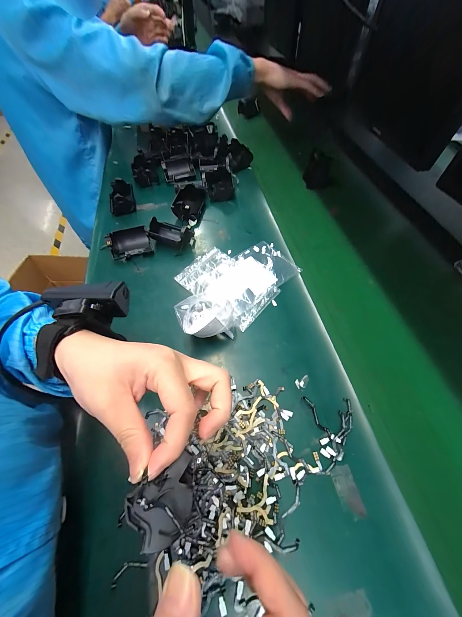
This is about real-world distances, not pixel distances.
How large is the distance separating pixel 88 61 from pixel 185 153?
0.811 feet

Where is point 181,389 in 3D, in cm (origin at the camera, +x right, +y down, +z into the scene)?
(-3.3, 5.4, 15.4)

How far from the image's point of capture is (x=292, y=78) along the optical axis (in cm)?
48.6

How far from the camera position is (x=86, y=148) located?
0.635 metres

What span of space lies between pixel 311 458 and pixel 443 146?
628mm

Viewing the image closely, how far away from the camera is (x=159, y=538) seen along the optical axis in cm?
13.6

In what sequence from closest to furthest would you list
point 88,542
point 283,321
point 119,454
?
point 88,542 < point 119,454 < point 283,321

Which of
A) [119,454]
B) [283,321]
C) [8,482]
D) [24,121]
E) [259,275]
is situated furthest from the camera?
[24,121]

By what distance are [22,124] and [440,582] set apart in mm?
1128

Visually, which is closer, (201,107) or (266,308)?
(266,308)

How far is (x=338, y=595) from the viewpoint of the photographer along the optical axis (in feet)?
0.667

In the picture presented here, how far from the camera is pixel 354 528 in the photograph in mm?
227

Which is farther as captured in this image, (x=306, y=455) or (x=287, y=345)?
(x=287, y=345)

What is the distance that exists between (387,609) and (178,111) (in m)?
0.784

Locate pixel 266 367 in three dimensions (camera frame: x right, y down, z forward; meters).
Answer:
(0.047, 0.078, 0.307)

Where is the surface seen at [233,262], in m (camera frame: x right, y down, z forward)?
(0.004, -0.082, 0.408)

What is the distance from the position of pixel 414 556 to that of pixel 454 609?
39 mm

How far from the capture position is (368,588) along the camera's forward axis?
0.205 m

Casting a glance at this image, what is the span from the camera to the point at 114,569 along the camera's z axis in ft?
0.694

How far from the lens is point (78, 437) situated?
0.273 meters

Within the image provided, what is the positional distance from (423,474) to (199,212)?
534 mm

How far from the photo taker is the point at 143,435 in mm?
153
